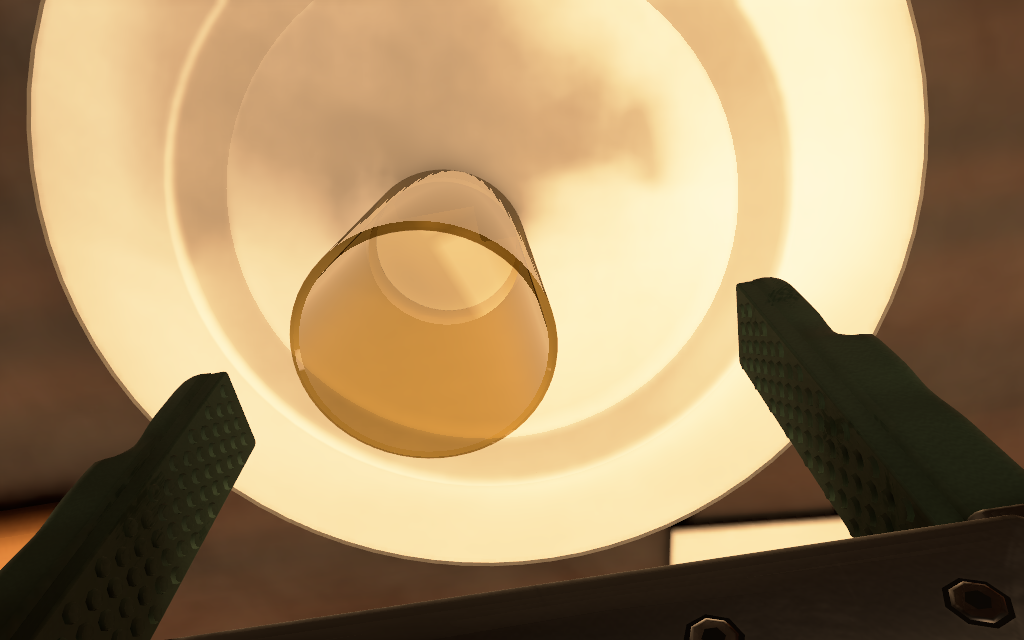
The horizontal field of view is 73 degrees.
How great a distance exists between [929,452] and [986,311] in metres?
0.186

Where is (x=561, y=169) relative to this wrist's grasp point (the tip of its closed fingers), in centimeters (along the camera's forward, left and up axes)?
(5.6, -2.1, 5.6)

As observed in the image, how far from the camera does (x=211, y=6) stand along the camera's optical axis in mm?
181

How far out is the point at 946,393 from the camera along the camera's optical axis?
0.251 meters

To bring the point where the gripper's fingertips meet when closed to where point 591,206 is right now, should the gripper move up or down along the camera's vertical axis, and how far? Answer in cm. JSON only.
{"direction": "up", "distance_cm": 4.5}

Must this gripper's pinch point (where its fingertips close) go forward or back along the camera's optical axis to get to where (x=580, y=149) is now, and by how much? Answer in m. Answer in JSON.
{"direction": "forward", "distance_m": 0.054}

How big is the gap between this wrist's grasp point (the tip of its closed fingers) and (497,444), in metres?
0.103

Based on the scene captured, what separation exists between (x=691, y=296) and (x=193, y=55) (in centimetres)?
16.4

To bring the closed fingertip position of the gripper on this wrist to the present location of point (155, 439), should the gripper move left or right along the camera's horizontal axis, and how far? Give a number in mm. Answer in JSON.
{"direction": "left", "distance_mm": 60}

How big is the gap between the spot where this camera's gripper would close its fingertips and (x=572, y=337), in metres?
0.085

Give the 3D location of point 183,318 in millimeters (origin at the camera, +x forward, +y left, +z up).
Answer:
(219, 104, 0)

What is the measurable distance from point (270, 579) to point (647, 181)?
0.218 m

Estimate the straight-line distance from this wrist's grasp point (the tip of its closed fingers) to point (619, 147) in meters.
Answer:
0.090

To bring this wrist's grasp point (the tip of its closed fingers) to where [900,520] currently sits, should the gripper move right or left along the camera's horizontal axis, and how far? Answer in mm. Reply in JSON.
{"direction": "right", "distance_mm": 55}

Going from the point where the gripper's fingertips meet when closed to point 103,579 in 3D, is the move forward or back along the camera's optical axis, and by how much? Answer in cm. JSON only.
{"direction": "back", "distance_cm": 5.0}

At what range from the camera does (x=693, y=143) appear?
8.11 inches

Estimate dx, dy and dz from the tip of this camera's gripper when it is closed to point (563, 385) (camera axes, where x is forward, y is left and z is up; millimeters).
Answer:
(89, -24, -13)

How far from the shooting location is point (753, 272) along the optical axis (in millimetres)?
219

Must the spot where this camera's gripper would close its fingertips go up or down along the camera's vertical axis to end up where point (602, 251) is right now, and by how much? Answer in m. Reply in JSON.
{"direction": "up", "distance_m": 0.032}

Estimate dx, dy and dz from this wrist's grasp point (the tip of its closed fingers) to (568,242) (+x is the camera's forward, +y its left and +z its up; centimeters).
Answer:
(6.6, -2.4, 3.5)
